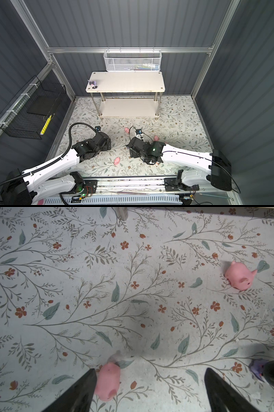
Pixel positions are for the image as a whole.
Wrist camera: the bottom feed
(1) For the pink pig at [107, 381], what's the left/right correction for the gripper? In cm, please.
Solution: Relative to the jaws, the side-to-side position of the pink pig at [107, 381] is 5.6cm left.
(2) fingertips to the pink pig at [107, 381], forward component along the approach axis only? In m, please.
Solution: The approach-axis offset between the TCP and the pink pig at [107, 381] is 0.036m.
